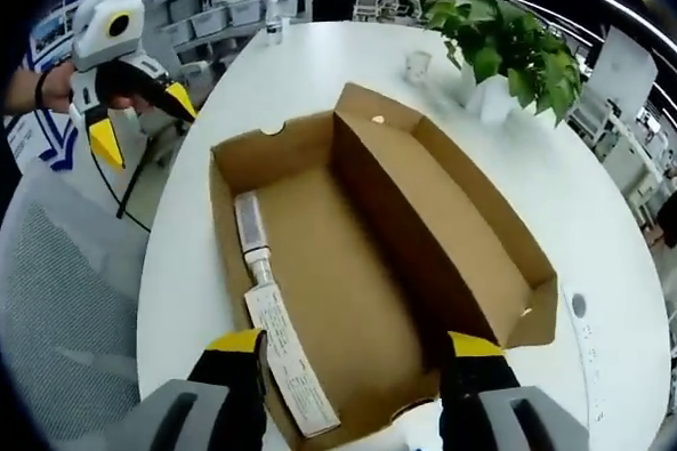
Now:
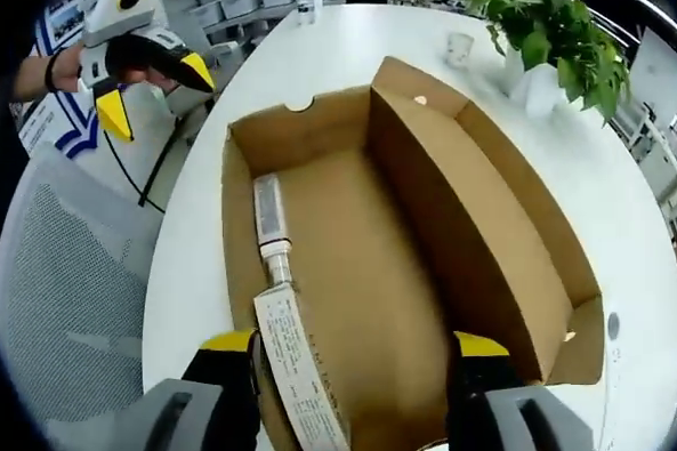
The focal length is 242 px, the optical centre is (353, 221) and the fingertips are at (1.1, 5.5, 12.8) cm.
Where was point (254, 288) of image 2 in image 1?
[243, 287]
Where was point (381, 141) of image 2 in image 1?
[345, 159]
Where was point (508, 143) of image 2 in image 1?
[460, 152]
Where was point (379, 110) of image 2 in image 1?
[342, 132]
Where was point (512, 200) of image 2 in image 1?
[464, 200]
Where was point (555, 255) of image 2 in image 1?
[507, 244]
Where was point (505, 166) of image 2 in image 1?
[457, 172]
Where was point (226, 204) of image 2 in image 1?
[216, 221]
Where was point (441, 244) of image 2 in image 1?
[402, 245]
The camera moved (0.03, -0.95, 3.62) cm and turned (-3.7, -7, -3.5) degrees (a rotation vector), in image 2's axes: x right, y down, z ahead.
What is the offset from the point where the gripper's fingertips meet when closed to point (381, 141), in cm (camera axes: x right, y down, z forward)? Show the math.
In image 1: (345, 159)
Lens distortion: small
With the camera's turn undone = (345, 159) rotated by (3.7, 7, 3.5) degrees = (379, 142)
Shift in x = 379 − 381 = -2 px, too small to triangulate
Depth by eye ≈ 24.5 cm
Right of the camera ≈ 3.0 cm
Down from the camera ≈ -8.5 cm
From the fingertips = (right, down, depth) − fingertips = (3.0, -8.5, 24.5) − (1.1, 5.5, 12.8) = (1.9, -14.0, 11.7) cm
Would closing now pinch that exact spot? no
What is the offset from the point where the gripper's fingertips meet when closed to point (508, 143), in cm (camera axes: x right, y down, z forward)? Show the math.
In image 1: (460, 152)
Lens distortion: too large to triangulate
Depth by eye ≈ 24.0 cm
Right of the camera ≈ 18.9 cm
Down from the camera ≈ -9.6 cm
From the fingertips = (right, down, depth) − fingertips = (18.9, -9.6, 24.0) − (1.1, 5.5, 12.8) = (17.8, -15.1, 11.2) cm
Would closing now pinch that exact spot? no
